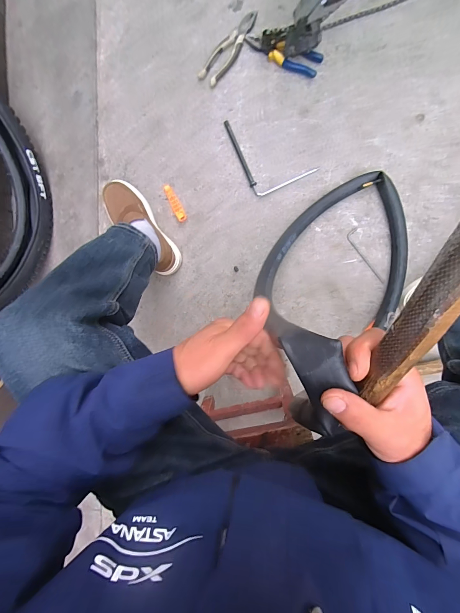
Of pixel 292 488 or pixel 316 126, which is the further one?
pixel 316 126

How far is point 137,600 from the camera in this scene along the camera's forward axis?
0.583 ft

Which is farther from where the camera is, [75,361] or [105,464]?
[75,361]

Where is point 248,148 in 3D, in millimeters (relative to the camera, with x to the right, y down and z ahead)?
(48, -402, 734)

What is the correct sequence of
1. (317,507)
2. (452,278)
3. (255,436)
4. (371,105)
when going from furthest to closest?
(371,105), (255,436), (317,507), (452,278)

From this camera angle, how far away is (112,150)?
2.512ft

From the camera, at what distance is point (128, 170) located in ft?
2.51

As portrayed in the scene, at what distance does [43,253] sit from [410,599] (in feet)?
3.08

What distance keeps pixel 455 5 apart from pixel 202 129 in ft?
2.04

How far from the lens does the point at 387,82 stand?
0.69 metres

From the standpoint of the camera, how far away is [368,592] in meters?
0.18

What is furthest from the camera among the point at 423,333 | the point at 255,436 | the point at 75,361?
the point at 255,436

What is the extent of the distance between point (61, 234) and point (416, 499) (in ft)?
3.06

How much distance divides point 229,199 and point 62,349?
57.5 cm

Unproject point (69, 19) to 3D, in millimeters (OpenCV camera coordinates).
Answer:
(-407, -730, 736)

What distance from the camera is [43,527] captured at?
23.1 centimetres

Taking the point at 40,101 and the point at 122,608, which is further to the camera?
the point at 40,101

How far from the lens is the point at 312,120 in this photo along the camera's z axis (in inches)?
27.94

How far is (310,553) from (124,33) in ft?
3.46

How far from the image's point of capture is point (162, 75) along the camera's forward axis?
2.398ft

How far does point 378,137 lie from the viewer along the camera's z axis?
0.70 metres

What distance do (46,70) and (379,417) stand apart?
1.06m

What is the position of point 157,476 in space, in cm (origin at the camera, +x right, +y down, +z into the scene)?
(-9.2, 21.7, 37.0)
